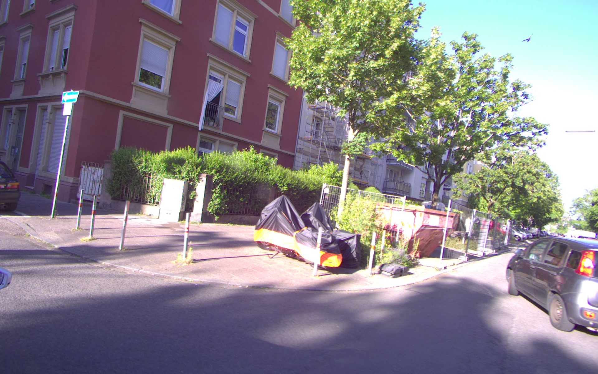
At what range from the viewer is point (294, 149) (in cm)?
2019

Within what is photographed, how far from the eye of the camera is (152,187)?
35.8ft

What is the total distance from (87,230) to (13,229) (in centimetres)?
135

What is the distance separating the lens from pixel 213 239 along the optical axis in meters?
8.50

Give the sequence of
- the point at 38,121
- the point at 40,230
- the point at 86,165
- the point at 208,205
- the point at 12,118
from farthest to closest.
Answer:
the point at 12,118 > the point at 38,121 > the point at 86,165 > the point at 208,205 > the point at 40,230

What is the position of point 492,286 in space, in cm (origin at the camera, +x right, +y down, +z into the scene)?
(513, 232, 818)

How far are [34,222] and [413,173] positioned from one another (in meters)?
31.5

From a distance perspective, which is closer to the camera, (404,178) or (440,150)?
(440,150)

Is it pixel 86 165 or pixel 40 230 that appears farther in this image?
pixel 86 165

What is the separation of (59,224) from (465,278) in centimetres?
1103

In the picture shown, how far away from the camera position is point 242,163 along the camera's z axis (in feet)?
39.3

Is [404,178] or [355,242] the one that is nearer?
[355,242]

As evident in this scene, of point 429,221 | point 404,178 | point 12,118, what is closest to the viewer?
point 429,221

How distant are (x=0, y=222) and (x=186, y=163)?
4763 millimetres

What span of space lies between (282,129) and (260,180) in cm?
769

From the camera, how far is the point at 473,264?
11994 millimetres

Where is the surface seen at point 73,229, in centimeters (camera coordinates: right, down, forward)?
(-547, 80, 740)

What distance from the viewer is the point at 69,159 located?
37.8ft

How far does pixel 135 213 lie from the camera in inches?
422

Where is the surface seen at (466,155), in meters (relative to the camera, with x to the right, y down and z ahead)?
(8.53, -1.99, 15.78)

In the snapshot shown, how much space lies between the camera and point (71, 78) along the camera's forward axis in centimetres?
1196

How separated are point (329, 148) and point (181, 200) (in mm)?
13577

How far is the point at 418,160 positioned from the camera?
18.5m
